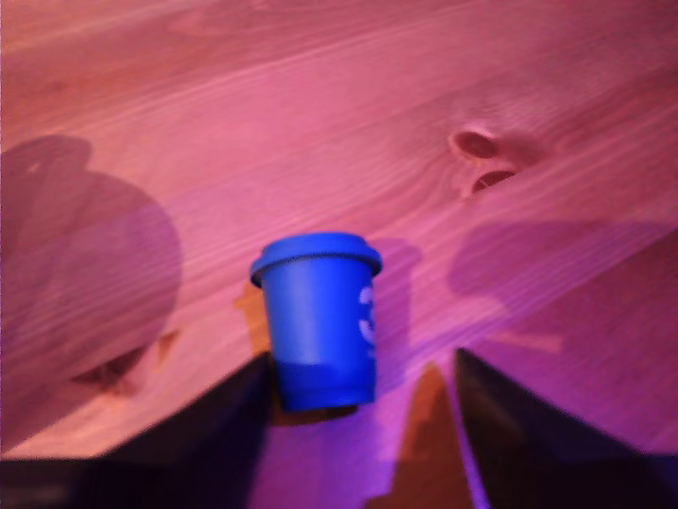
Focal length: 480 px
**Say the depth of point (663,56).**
The camera is 22.4 cm from point (663,56).

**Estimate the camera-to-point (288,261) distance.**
Its depth is about 12.3 cm.

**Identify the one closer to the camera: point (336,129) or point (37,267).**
Point (37,267) is nearer.

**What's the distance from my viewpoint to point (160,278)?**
I'd estimate 15.0 cm.

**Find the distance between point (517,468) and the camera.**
9.2 cm.

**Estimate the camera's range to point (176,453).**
About 8.2 cm.

